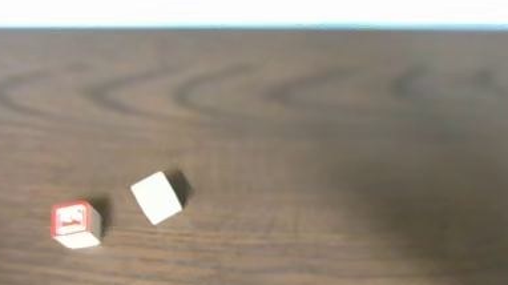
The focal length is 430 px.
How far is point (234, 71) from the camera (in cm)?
48.3
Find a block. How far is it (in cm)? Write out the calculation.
Pixel: (76, 220)
Opposite edges: (76, 201), (76, 248)
Size in pixels = 248 - 201 = 47 px
Actual size ≈ 4.3 cm
Distance = focal length * actual size / size in pixels = 430 * 4.3 / 47 = 39.3 cm
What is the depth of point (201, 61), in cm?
49.0
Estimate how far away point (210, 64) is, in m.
0.488
